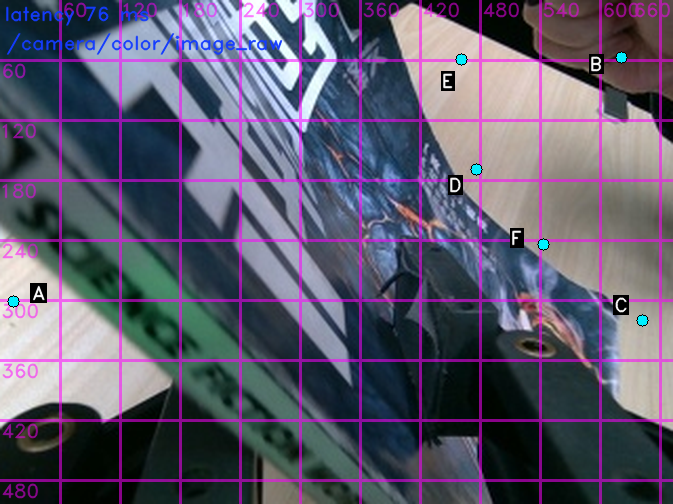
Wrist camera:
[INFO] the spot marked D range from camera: 0.324 m
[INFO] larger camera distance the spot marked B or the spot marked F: the spot marked F
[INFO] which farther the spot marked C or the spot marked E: the spot marked E
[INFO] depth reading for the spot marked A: 0.193 m
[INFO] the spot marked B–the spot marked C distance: 0.149 m
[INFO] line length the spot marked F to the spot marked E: 0.202 m
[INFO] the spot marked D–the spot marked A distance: 0.285 m
